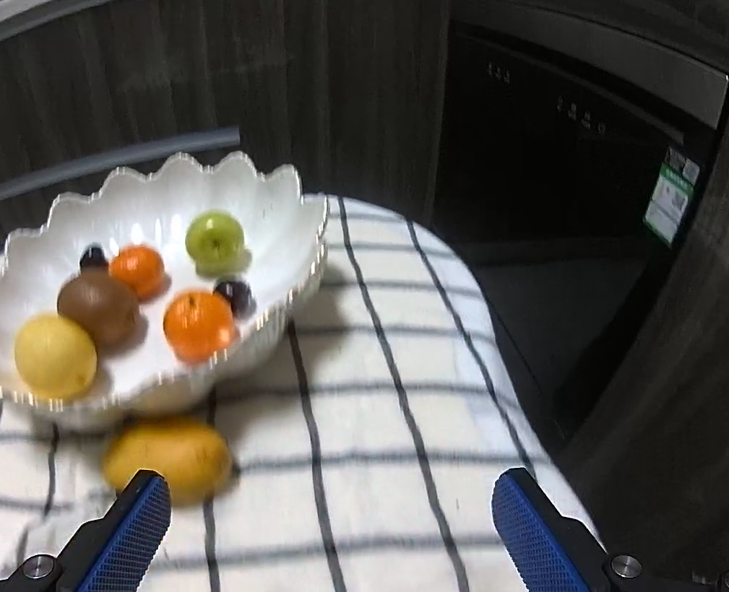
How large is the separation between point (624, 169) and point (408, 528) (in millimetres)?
408

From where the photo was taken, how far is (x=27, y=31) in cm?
53.8

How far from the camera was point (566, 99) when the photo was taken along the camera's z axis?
46.6 cm

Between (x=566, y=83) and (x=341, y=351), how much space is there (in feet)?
1.399

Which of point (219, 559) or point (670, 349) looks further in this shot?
point (670, 349)

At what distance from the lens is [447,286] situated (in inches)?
14.20

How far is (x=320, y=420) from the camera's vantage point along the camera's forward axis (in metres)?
0.260

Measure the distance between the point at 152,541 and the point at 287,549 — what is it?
129mm

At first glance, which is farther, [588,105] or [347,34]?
[347,34]

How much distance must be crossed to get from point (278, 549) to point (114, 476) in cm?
9.8

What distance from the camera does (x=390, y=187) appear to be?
974 millimetres

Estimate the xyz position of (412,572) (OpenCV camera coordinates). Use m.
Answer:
(0.026, 0.135, 0.189)

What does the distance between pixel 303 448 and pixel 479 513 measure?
107 mm

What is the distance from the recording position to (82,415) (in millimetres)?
194

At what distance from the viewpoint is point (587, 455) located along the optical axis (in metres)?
0.503

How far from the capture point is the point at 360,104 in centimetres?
83.4

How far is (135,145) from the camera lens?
76.8 cm

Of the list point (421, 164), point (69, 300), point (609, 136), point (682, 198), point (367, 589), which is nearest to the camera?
point (367, 589)

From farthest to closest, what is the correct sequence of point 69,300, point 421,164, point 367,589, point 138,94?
point 421,164 → point 138,94 → point 69,300 → point 367,589

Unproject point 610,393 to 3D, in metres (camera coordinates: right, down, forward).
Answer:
(0.296, 0.107, 0.466)

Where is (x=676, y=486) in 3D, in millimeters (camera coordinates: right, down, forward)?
(325, 180, 341)

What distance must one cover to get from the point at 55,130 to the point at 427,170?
2.599 ft

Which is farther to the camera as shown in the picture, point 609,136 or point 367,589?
point 609,136
